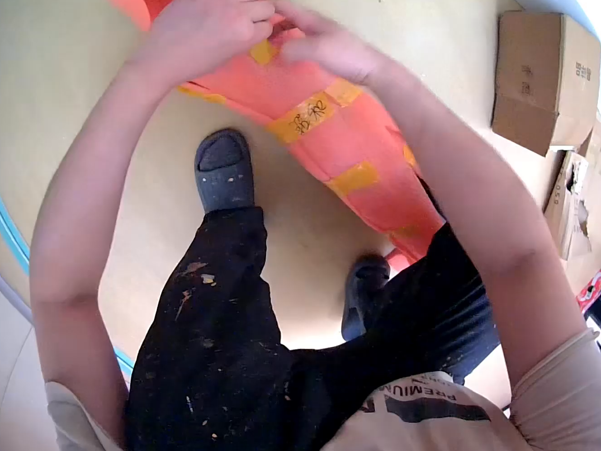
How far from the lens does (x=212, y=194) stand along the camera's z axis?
48.0 centimetres

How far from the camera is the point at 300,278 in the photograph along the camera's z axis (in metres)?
0.697

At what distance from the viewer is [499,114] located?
0.451 m

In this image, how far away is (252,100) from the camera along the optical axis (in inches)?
14.04

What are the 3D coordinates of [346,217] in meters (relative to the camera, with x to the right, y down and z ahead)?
(0.108, -0.019, 0.648)

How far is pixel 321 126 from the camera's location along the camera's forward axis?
1.262 ft

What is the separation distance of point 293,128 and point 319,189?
23.8 cm

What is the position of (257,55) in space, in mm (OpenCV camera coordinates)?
(-58, -213, 302)

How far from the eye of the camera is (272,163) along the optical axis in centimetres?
56.1

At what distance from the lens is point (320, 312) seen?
2.496 ft

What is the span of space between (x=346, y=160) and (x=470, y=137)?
217 millimetres

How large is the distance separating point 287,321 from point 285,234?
27.1 centimetres

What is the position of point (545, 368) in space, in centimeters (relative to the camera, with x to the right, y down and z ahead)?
(17.7, 11.3, 12.5)

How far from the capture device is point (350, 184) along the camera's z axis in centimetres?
44.4

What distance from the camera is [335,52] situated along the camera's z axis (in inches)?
8.46

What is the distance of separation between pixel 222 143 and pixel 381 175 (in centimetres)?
27.6

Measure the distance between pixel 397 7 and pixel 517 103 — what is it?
1.013 feet
